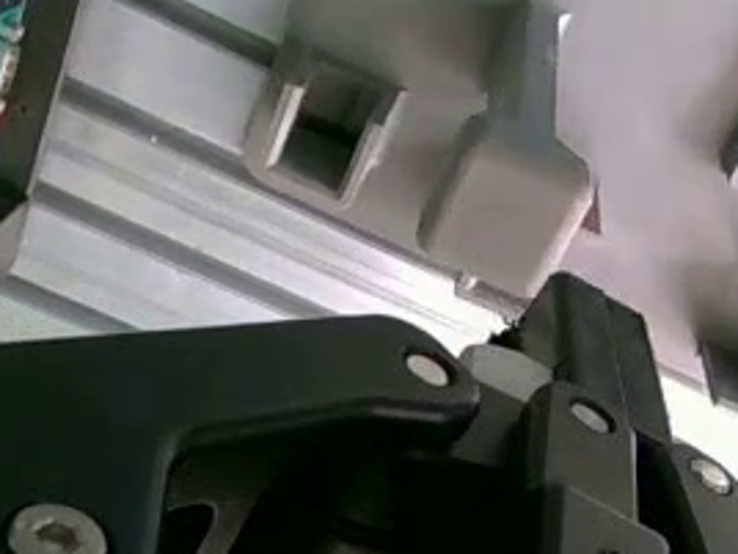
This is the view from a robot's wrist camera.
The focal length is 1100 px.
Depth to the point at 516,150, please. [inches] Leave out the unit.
8.6
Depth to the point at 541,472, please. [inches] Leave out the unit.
4.0
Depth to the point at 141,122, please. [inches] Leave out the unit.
15.0
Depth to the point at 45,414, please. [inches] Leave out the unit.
3.4
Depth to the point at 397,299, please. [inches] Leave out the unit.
15.6
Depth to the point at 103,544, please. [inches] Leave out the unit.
3.0
